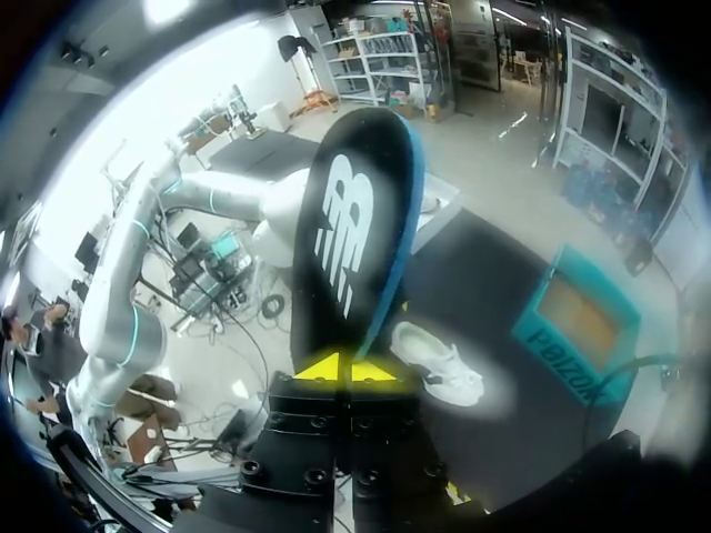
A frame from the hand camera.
How far back from the lens is point (498, 408) (meters)? Digits only.
=> 0.43
If I'm looking through this camera, how far away is point (487, 161) (meters)? Digits only.
=> 2.08
Determine whether point (349, 88) or point (226, 126) is closer to the camera.
=> point (226, 126)
Point (514, 139) — depth (meters)? Digits only.
=> 2.20
